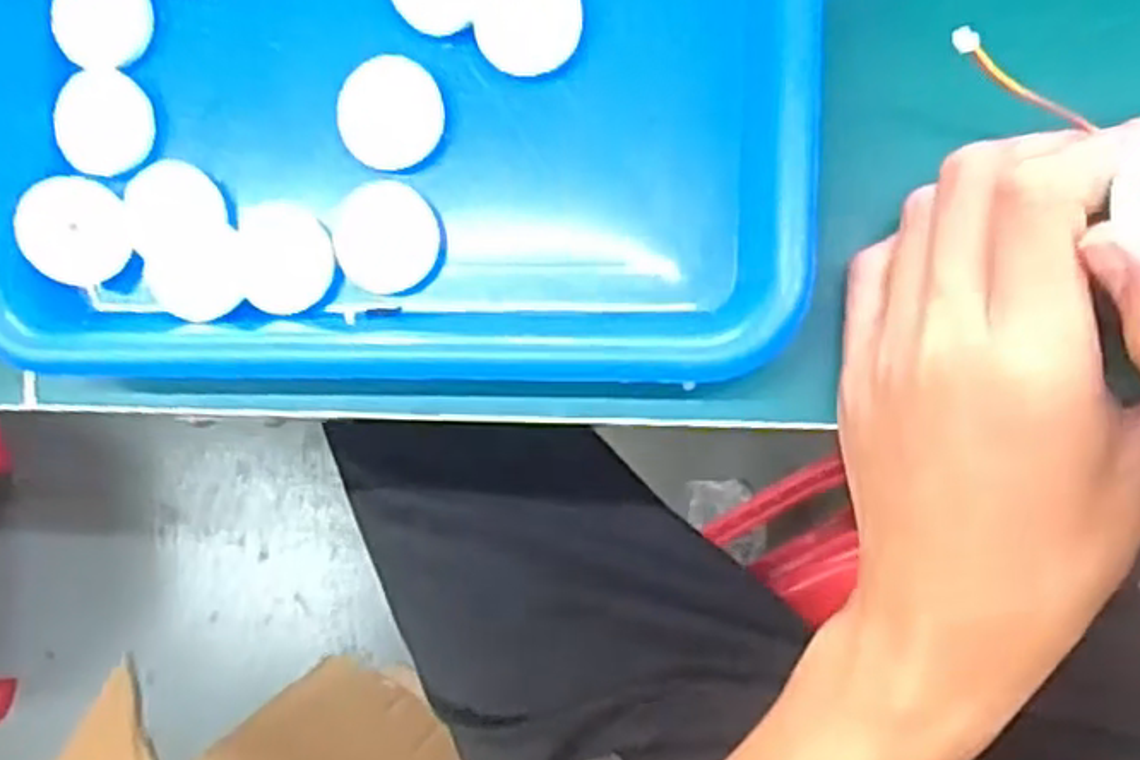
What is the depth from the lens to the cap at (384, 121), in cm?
31.3
